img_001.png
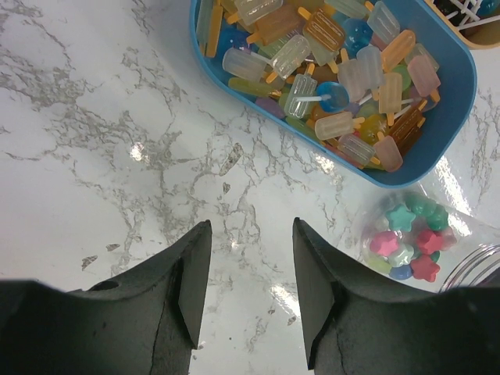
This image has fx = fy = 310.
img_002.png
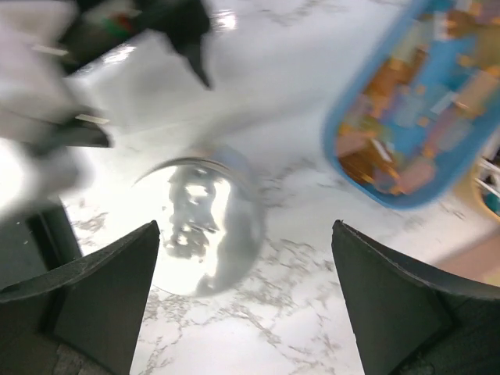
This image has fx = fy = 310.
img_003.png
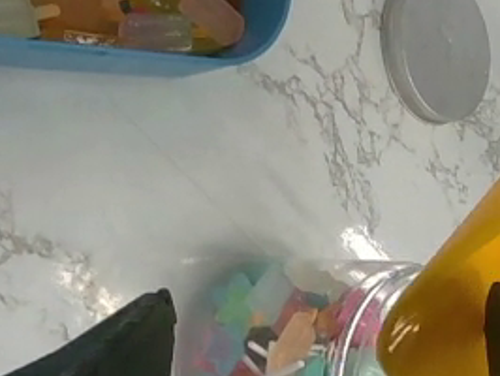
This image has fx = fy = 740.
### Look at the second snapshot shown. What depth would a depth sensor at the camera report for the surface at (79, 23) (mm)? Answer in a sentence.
The range from the camera to the surface at (79, 23) is 105 millimetres.

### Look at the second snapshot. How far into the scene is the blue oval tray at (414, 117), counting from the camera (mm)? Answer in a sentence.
The depth of the blue oval tray at (414, 117) is 246 millimetres.

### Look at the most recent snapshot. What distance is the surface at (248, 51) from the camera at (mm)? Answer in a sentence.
The surface at (248, 51) has a depth from the camera of 288 millimetres.

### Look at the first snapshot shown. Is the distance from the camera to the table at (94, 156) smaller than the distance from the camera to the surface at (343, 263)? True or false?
False

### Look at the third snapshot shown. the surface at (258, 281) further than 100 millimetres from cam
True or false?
True

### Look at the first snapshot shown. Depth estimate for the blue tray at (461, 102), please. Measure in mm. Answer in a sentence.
The blue tray at (461, 102) is at a depth of 210 millimetres.

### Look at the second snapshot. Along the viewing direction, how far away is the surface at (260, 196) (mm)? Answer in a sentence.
The camera sees the surface at (260, 196) at a depth of 274 millimetres.

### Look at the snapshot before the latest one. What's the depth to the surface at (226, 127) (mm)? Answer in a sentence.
The surface at (226, 127) lies at roughly 260 millimetres from the camera.

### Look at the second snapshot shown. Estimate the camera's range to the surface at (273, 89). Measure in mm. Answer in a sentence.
The distance between the lens and the surface at (273, 89) is 252 millimetres.

